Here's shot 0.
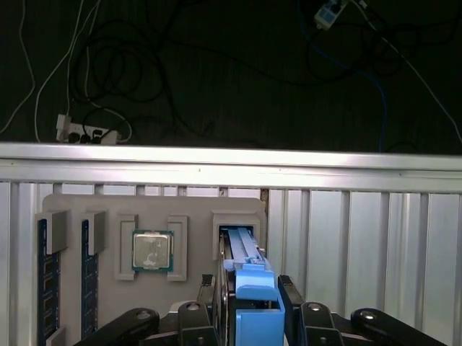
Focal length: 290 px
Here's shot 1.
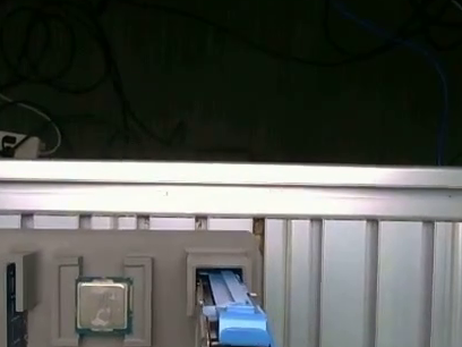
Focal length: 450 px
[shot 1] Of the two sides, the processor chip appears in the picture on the left.
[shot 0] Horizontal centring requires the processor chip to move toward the right.
